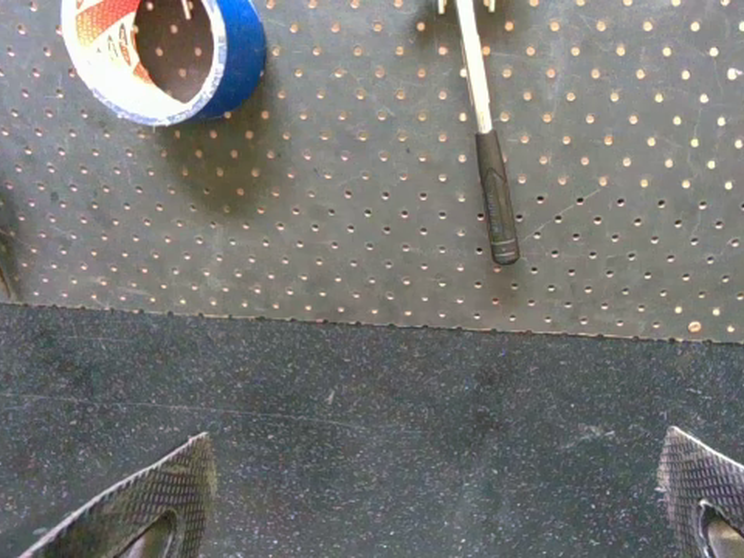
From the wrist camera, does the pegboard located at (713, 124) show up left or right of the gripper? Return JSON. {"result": "right"}
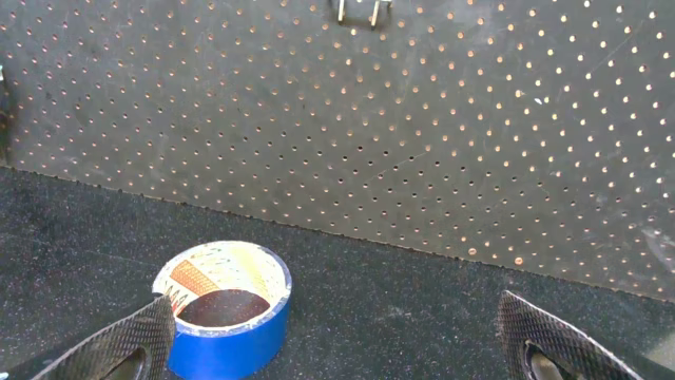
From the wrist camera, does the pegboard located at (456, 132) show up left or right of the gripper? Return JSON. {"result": "right"}
